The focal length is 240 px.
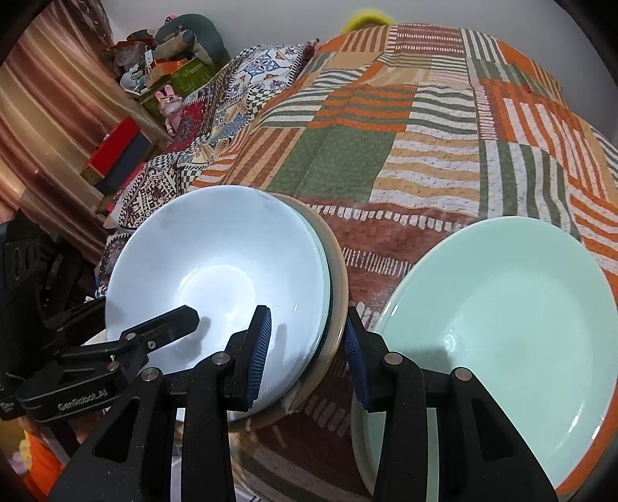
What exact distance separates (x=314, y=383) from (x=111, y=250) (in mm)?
605

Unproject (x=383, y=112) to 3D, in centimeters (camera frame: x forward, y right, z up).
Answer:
(21.7, 8.9, 15.9)

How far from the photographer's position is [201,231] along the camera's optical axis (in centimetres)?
15.9

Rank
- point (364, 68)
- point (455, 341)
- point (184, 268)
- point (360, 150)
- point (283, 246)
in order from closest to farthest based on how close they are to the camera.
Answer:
point (455, 341)
point (283, 246)
point (184, 268)
point (360, 150)
point (364, 68)

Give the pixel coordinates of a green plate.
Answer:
[502, 328]

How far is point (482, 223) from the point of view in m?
0.106

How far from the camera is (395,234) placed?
149 millimetres

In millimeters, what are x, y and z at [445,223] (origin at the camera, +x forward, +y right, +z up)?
(135, 93, 22)

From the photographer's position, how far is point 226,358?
0.072 meters

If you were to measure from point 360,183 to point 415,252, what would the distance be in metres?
0.074

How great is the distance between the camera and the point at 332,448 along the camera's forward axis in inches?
3.91

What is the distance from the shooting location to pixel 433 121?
18.6 centimetres

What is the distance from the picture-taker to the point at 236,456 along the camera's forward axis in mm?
108

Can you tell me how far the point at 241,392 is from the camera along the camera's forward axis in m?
0.061

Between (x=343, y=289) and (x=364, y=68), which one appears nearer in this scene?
(x=343, y=289)

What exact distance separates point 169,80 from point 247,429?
1.490 metres

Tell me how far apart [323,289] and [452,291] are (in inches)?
2.72

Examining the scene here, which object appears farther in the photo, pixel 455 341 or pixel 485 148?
pixel 485 148
